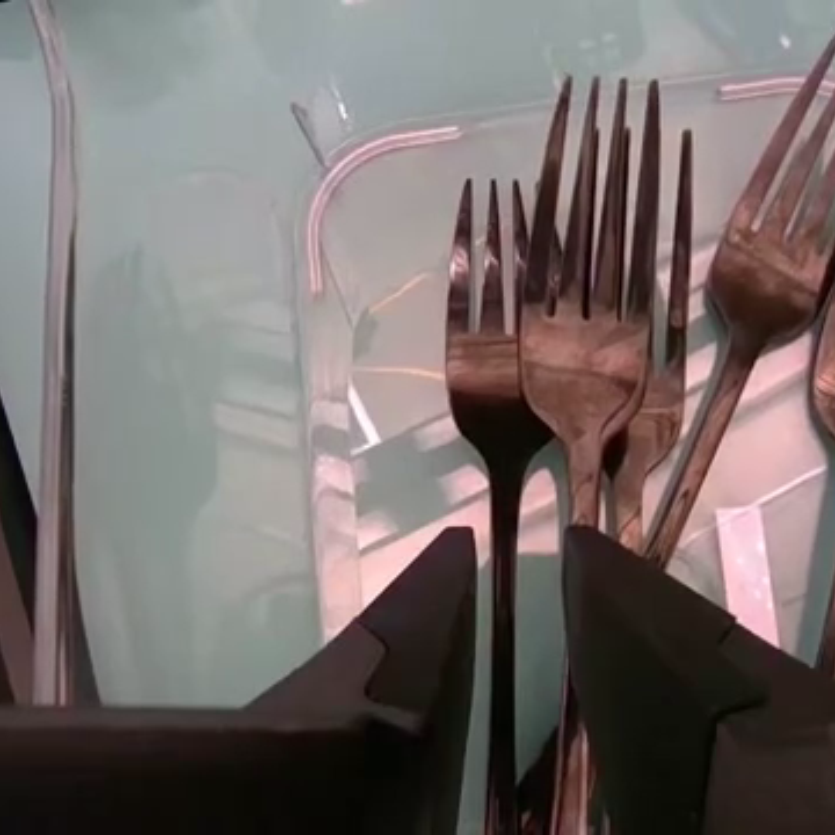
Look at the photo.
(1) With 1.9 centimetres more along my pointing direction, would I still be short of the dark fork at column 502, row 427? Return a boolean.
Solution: True
